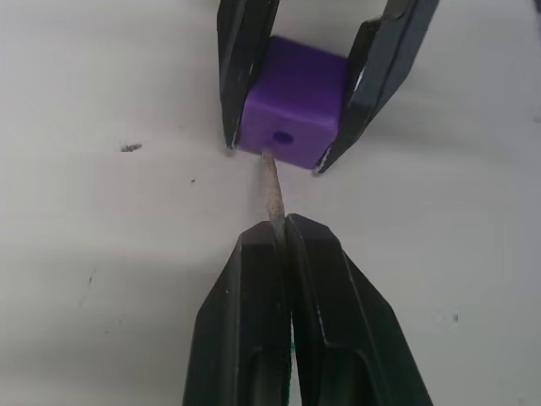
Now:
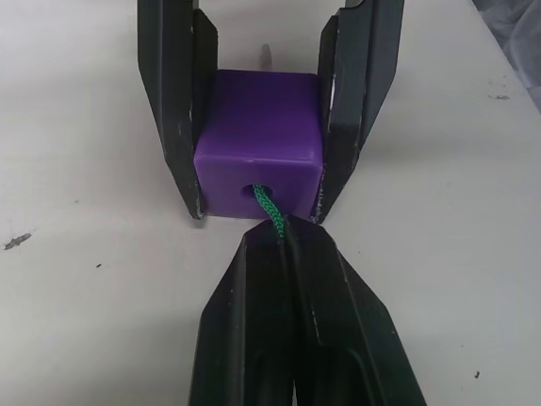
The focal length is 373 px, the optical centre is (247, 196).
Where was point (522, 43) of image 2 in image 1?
out of view
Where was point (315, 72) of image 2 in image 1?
[346, 57]
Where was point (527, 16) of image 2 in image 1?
out of view
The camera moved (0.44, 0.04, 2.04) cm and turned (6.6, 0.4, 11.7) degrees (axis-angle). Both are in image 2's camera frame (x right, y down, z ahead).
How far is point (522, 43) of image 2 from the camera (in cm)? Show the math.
Match in image 1: out of view, so can't triangulate
Depth: about 59.0 cm
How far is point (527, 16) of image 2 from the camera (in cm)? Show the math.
Match in image 1: out of view, so can't triangulate
Depth: about 58.5 cm
